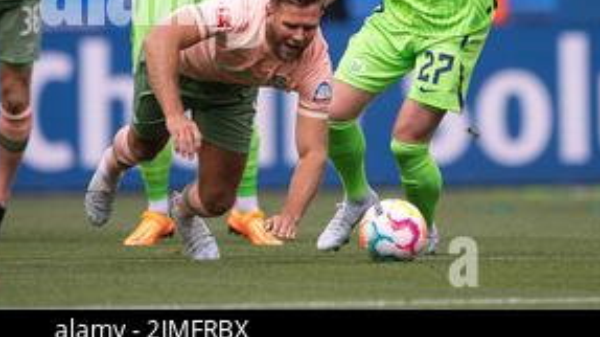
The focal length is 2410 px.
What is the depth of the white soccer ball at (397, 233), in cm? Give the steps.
Edges: (359, 229), (427, 229)
True size ≈ 32.2 cm
Size in pixels = 427 - 359 = 68 px
Depth = focal length × true size / size in pixels = 2410 × 32.2 / 68 = 1141.2 cm
